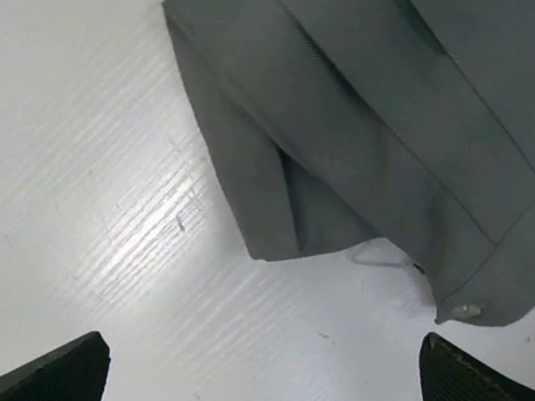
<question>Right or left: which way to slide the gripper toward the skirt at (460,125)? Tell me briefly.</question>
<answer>Measured against the claw, the skirt at (460,125) lies right.</answer>
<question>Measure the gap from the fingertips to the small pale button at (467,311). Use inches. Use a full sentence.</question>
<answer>The small pale button at (467,311) sits 6.7 in from the gripper's fingertips.</answer>
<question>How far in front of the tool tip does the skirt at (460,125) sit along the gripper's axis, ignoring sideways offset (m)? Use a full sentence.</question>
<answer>Only counting the approach direction, the skirt at (460,125) is forward of the fingertip plane by 0.141 m.</answer>
